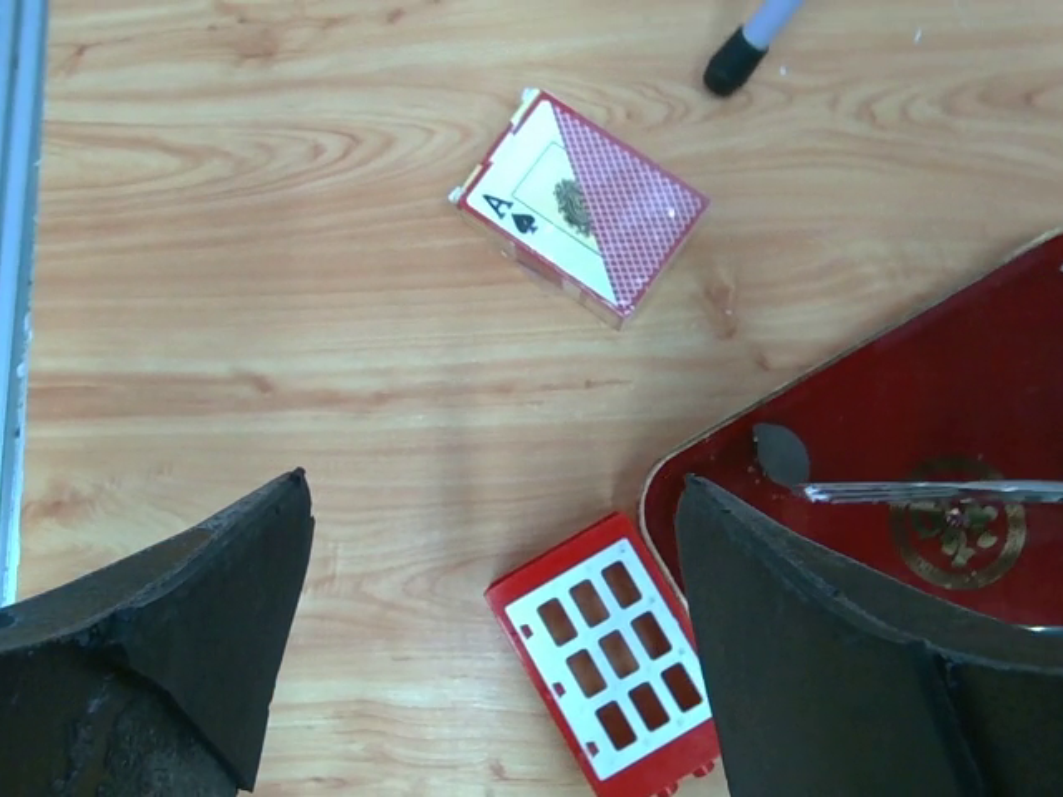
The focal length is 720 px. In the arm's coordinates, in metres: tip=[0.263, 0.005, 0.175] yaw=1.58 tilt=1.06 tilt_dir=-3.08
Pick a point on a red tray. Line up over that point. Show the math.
Red tray: at (1022, 386)
Where the gripper would land: (524, 510)
Offset right in the image ≈ 0.213 m
Offset up in the image ≈ 0.055 m
Image right, in the arm's axes = (cos(yaw), sin(yaw)) = (cos(1.58), sin(1.58)) = (-0.009, 1.000)
Image up, in the arm's axes = (-sin(yaw), cos(yaw)) = (-1.000, -0.009)
Move = offset right × image right + offset up × image up = 0.213 × (-0.009, 1.000) + 0.055 × (-1.000, -0.009) = (-0.057, 0.213) m
Target = tip + move = (0.263, 0.005) + (-0.057, 0.213) = (0.206, 0.218) m
Distance to move = √((-0.057)² + 0.213²) = 0.220 m
Already lined up (within 0.02 m)? 0.220 ≥ 0.02, so no
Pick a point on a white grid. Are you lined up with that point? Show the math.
White grid: at (612, 759)
Where the gripper would land: (524, 510)
Offset right in the image ≈ 0.035 m
Offset up in the image ≈ -0.092 m
Image right, in the arm's axes = (cos(yaw), sin(yaw)) = (cos(1.58), sin(1.58)) = (-0.009, 1.000)
Image up, in the arm's axes = (-sin(yaw), cos(yaw)) = (-1.000, -0.009)
Move = offset right × image right + offset up × image up = 0.035 × (-0.009, 1.000) + (-0.092) × (-1.000, -0.009) = (0.092, 0.036) m
Target = tip + move = (0.263, 0.005) + (0.092, 0.036) = (0.355, 0.041) m
Distance to move = √(0.092² + 0.036²) = 0.099 m
Lined up (within 0.02 m)? 0.099 ≥ 0.02, so no
